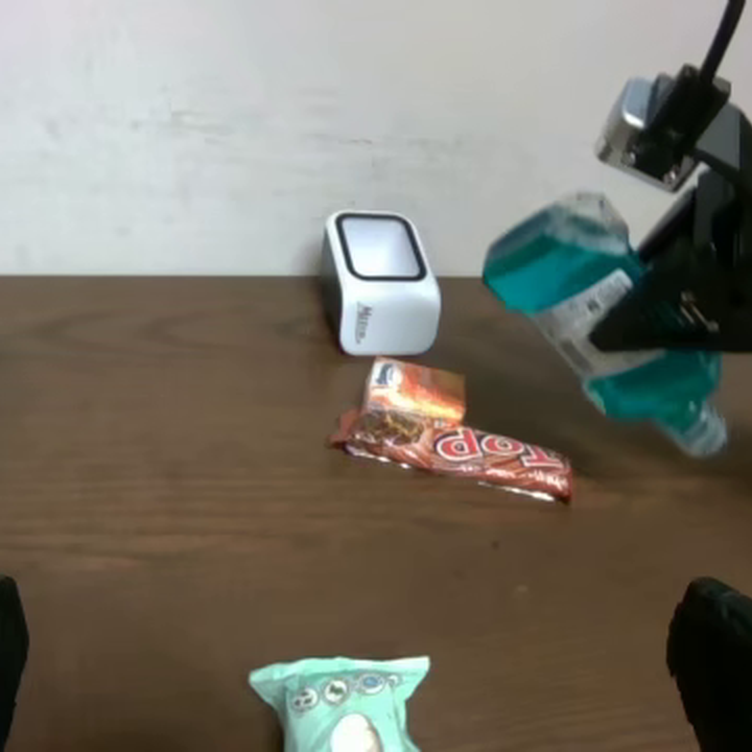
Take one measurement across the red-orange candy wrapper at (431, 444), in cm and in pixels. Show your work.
Physical span ≈ 16.6 cm
Endpoints: (340, 423), (568, 477)
Apparent span = √((568 - 340)² + (477 - 423)²) = 234 px
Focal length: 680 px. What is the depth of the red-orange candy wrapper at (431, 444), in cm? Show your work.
Distance from the camera = focal length · physical span / apparent span = 680 · 16.6 / 234 = 48.2 cm
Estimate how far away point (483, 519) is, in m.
0.448
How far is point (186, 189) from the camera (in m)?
0.618
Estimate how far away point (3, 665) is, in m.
0.096
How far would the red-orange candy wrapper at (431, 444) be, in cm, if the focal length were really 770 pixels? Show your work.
Distance from the camera = focal length · physical span / apparent span = 770 · 16.6 / 234 = 54.6 cm
